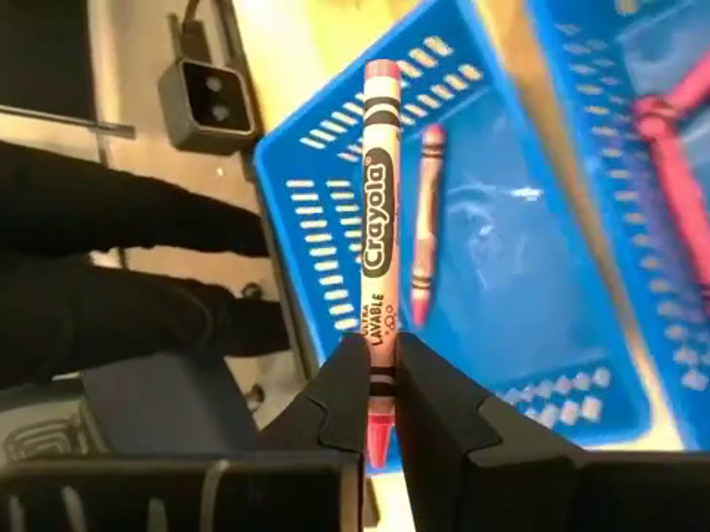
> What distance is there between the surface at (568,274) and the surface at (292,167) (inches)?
around 5.0 in
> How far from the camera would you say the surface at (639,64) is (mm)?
around 171 mm
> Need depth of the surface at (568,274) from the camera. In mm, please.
around 191 mm
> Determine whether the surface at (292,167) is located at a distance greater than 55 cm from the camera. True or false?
false
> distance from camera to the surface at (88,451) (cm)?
around 104.4 cm
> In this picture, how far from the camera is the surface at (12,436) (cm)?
around 97.5 cm
